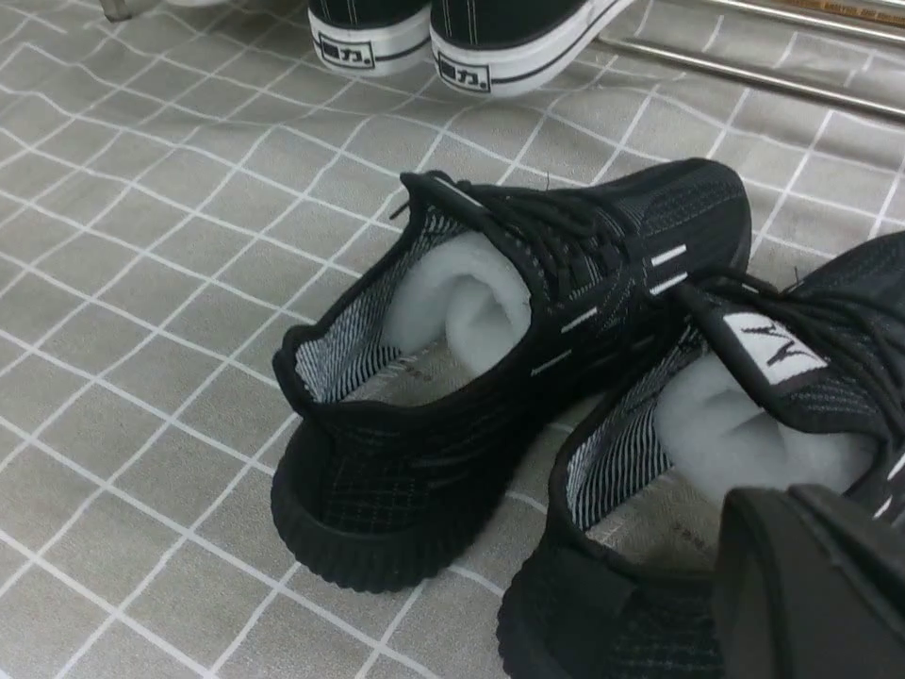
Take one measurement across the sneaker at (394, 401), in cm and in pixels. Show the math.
Physical size ≈ 20.3 cm
Opposite edges: (274, 523), (611, 182)
Apparent size = √((611 − 274)² + (523 − 182)²) = 479 px
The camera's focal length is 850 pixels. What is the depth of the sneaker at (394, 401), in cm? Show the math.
Distance from the camera = focal length × physical size / apparent size = 850 × 20.3 / 479 = 36.0 cm
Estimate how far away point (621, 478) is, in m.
0.307
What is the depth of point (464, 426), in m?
0.295
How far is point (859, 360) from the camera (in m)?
0.273
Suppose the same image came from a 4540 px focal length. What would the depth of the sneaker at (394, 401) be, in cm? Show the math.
Distance from the camera = focal length × physical size / apparent size = 4540 × 20.3 / 479 = 192.4 cm
